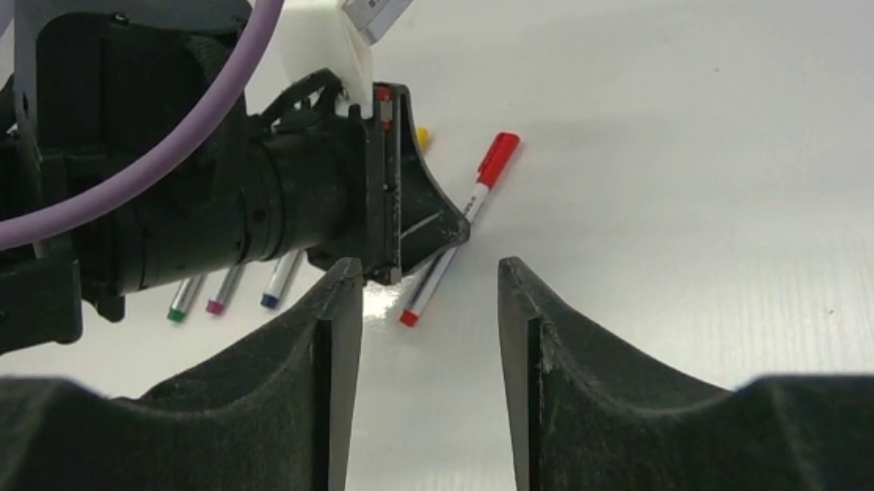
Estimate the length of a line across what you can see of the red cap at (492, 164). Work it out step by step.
Actual size ≈ 3.9 cm
Opposite edges: (481, 183), (512, 133)
Apparent size = √((512 - 481)² + (183 - 133)²) = 59 px
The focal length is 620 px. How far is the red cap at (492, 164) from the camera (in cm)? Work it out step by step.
Depth = focal length × actual size / apparent size = 620 × 3.9 / 59 = 41.0 cm
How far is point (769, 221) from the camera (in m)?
0.33
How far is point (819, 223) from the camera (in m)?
0.32
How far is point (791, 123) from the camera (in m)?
0.36
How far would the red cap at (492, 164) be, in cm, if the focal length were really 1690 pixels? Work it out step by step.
Depth = focal length × actual size / apparent size = 1690 × 3.9 / 59 = 111.7 cm
